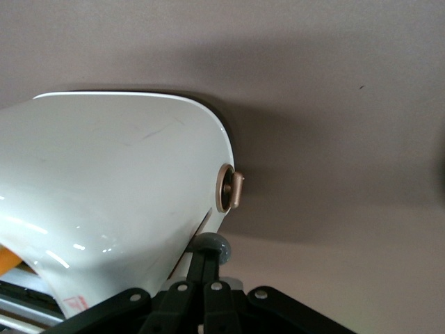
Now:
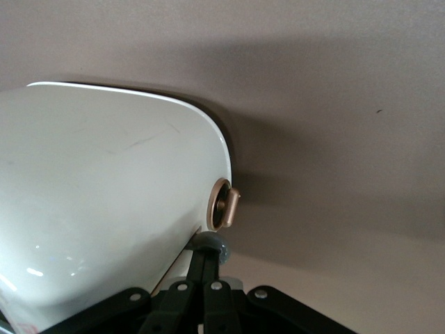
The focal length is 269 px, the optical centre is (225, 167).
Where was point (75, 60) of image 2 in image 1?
[76, 69]
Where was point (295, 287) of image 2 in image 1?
[303, 262]
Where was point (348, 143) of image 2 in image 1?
[337, 120]
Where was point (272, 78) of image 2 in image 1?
[262, 68]
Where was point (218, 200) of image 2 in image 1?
[224, 184]
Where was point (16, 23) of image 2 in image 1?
[17, 40]
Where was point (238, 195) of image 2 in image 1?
[242, 178]
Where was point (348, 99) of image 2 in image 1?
[332, 80]
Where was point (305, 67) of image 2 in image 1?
[291, 54]
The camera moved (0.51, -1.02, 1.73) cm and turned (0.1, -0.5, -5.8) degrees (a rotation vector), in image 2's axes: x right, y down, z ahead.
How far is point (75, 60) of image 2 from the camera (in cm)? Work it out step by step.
In image 1: (76, 69)
Lens distortion: small
With the camera's turn undone = (76, 69) rotated by (-0.1, 0.5, 5.8) degrees = (90, 56)
Disparity in x = 90 - 75 = 15 px
Pixels from centre = 90 - 225 = -135 px
Depth = (focal length · move right - pixels from centre · move ahead) / disparity = (269 · 0.51 - (-135) · 1.73) / 15 = (137.19 - (-233.55)) / 15 = 370.74 / 15 = 24.7 cm
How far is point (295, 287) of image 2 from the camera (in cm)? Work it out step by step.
In image 1: (303, 262)
Lens distortion: small
With the camera's turn undone = (303, 262) rotated by (-0.1, 0.5, 5.8) degrees = (296, 270)
Disparity in y = 270 - 287 = -17 px
Pixels from centre = 270 - 167 = 103 px
Depth = (focal length · move down - pixels from centre · move ahead) / disparity = (269 · (-1.02) - 103 · 1.73) / (-17) = (-274.38 - 178.19) / (-17) = -452.57 / (-17) = 26.6 cm
